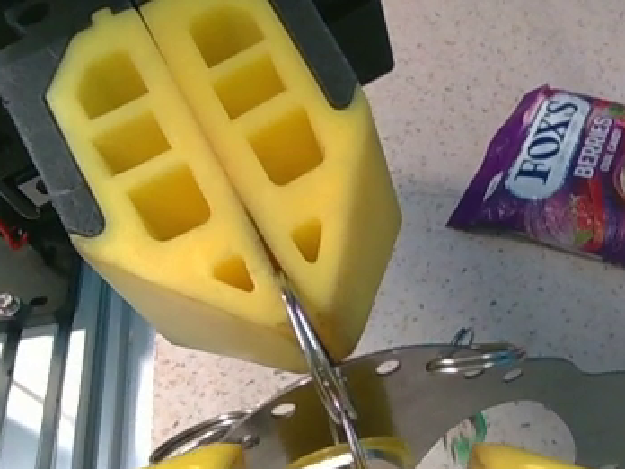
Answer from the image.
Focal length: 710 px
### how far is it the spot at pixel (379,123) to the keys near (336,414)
412 millimetres

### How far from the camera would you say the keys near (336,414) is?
107 millimetres

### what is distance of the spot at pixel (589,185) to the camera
399 millimetres

